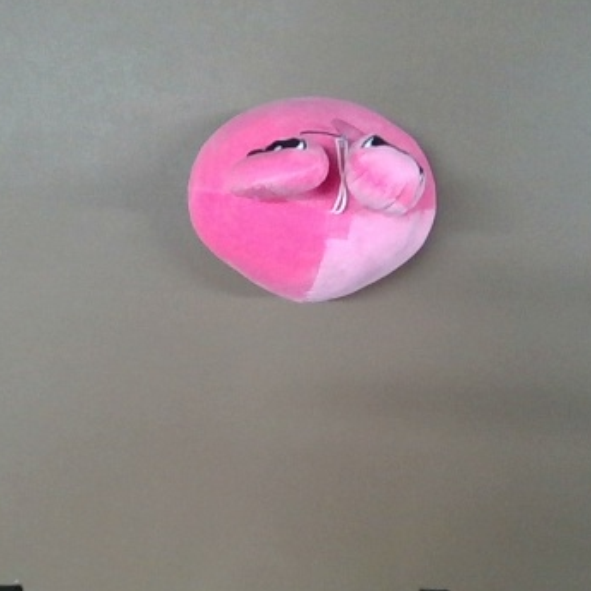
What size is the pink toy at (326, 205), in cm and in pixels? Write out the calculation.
True span: about 16.6 cm
Edges: (216, 132), (407, 259)
Span in the image = sqrt((407 - 216)^2 + (259 - 132)^2) = 229 px
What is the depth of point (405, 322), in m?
0.583
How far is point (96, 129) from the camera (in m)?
0.555
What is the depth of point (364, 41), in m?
0.517
